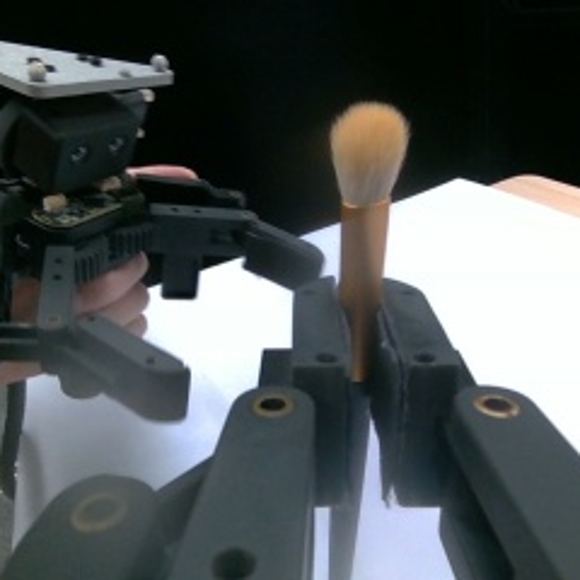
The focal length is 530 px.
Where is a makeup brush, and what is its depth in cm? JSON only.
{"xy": [370, 126], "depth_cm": 8.2}
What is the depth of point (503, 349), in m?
0.352
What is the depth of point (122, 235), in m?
0.221
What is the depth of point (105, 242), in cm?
21.3
